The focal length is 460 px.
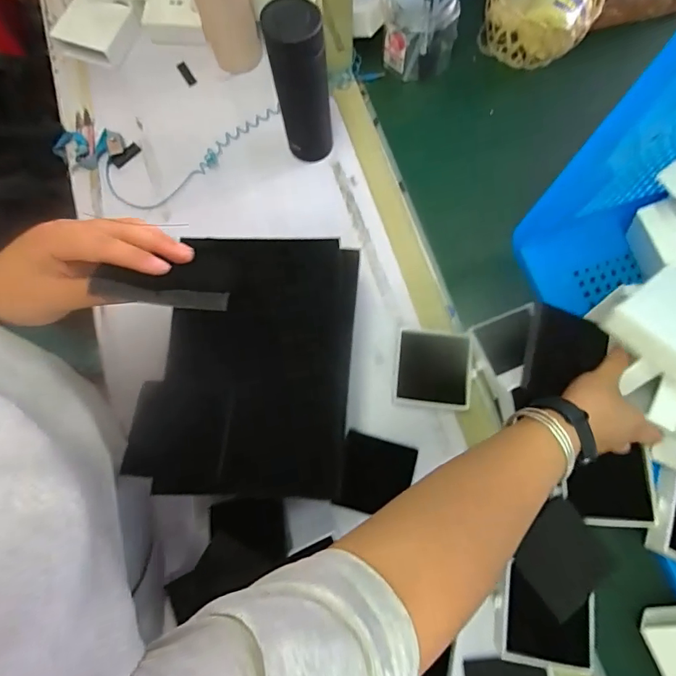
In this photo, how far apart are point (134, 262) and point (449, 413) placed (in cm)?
40.3

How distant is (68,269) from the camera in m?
0.313

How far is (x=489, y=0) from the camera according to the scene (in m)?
0.652

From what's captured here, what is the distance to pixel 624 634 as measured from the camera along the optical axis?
517 millimetres

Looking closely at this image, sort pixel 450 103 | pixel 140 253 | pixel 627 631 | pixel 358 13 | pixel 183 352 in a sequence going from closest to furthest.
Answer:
1. pixel 140 253
2. pixel 183 352
3. pixel 627 631
4. pixel 358 13
5. pixel 450 103

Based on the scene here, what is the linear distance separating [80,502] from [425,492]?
216 mm

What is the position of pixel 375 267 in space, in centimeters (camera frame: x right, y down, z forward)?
(5.2, -9.7, 60.5)

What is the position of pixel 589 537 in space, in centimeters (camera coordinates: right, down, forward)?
(26.9, 21.1, 49.3)

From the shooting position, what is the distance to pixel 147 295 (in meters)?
0.294

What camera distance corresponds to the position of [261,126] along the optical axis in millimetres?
660

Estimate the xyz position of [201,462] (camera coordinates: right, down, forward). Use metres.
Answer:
(-0.124, 0.112, 0.433)

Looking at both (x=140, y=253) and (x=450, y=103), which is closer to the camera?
(x=140, y=253)

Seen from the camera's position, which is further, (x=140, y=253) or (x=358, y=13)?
(x=358, y=13)

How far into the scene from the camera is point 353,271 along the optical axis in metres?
0.477

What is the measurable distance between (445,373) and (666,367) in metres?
0.217

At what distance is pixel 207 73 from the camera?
2.218 feet

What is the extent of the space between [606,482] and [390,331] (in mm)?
299

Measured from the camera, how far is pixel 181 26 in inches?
26.48

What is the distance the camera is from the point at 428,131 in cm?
71.2

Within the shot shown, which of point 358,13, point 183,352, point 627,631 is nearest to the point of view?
point 183,352

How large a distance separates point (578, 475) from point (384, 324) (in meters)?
0.287

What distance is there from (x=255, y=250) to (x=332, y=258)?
81 mm

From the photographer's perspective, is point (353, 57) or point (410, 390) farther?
point (353, 57)
